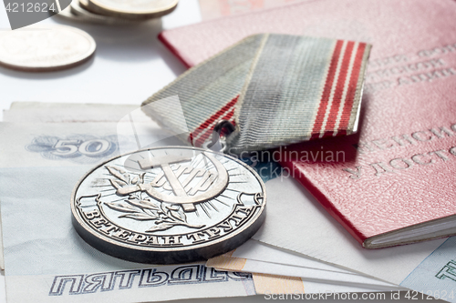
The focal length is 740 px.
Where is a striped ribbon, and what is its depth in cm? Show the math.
Pixel: (269, 92)
Endpoints: (145, 110), (362, 77)
Span in pixels = √((362 − 145)² + (110 − 77)²) = 219 px
True span ≈ 4.8 cm
Depth = focal length × true span ÷ span in pixels = 740 × 4.8 ÷ 219 = 16.2 cm
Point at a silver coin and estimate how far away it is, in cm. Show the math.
Pixel: (168, 205)
Endpoints: (71, 208), (264, 201)
Span in pixels = √((264 − 71)² + (208 − 201)²) = 193 px
True span ≈ 3.3 cm
Depth = focal length × true span ÷ span in pixels = 740 × 3.3 ÷ 193 = 12.7 cm
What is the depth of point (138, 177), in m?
0.133
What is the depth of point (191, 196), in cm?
12.9
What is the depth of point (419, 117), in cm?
15.6
